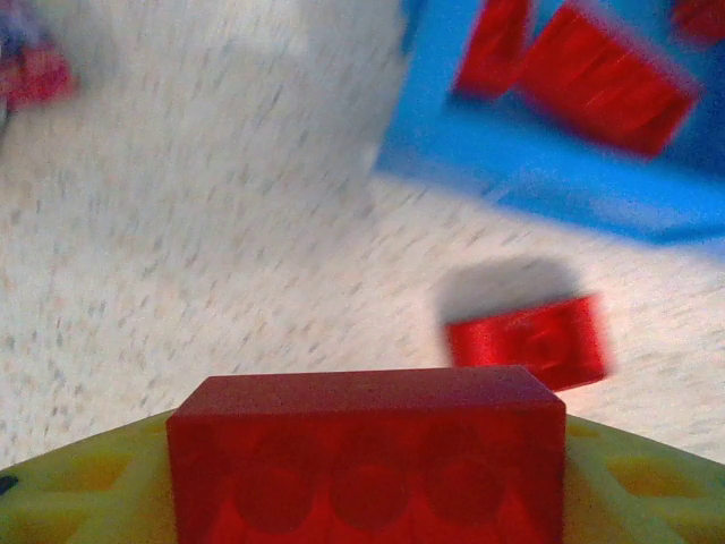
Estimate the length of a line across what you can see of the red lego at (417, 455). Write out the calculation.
Actual size ≈ 6.3 cm
Edge pixels: (170, 455), (564, 455)
Size in pixels = 564 − 170 = 394 px
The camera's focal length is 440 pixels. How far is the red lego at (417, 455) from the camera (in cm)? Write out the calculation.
Depth = focal length × actual size ÷ size in pixels = 440 × 6.3 ÷ 394 = 7.0 cm
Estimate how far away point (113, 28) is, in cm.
17.4
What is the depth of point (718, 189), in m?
0.13
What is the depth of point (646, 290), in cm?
19.1
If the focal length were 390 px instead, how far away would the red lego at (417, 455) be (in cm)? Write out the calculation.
Depth = focal length × actual size ÷ size in pixels = 390 × 6.3 ÷ 394 = 6.2 cm
